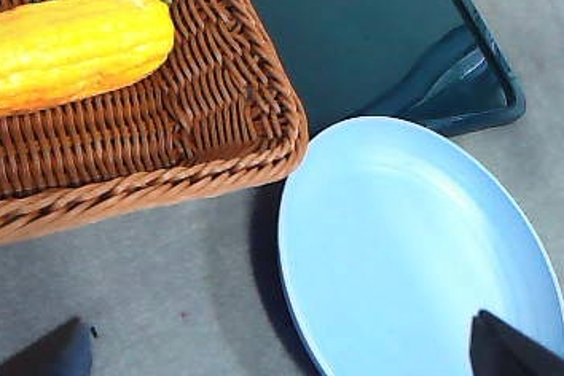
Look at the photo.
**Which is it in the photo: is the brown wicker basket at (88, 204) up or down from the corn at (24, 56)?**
down

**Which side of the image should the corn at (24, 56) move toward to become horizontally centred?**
right

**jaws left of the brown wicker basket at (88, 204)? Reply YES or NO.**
NO.

